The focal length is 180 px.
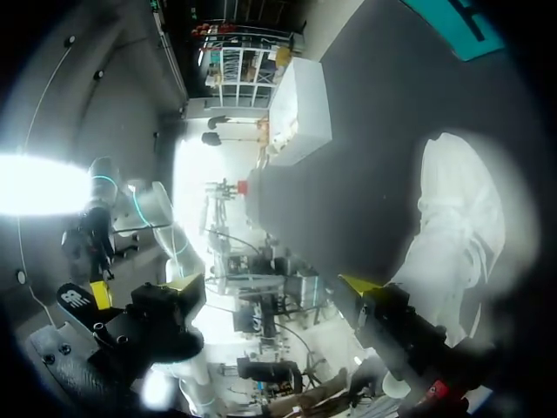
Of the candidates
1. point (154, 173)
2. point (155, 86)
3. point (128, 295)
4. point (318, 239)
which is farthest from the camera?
point (154, 173)

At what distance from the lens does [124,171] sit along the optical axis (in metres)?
2.671

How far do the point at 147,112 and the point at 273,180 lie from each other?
398.1 cm

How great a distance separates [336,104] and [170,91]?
16.327ft

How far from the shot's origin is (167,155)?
432.4cm

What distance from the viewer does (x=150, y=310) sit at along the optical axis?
64 millimetres

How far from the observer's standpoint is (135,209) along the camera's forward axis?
1.156 ft

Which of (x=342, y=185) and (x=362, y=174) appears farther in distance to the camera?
(x=342, y=185)

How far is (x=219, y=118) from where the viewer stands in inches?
176.04

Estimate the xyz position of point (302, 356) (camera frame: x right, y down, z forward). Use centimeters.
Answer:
(50.1, 248.2, 239.3)

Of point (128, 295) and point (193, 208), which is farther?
point (193, 208)

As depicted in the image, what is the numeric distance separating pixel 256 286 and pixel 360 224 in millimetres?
2058

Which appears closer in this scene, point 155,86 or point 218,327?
point 155,86

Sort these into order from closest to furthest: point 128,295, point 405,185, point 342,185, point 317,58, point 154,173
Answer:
point 405,185
point 342,185
point 317,58
point 128,295
point 154,173

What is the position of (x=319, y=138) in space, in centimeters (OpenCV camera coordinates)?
(12.5, -19.4, 45.6)

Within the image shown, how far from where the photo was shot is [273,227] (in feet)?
3.995

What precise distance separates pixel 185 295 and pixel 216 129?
527.3cm

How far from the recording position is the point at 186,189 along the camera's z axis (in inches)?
173.41

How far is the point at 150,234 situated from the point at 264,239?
2886 millimetres

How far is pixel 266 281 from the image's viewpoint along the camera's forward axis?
2177 millimetres

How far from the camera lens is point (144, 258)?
10.590 ft

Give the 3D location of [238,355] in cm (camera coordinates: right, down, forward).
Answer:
(-99.4, 409.2, 396.3)

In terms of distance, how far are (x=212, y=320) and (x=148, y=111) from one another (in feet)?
18.367
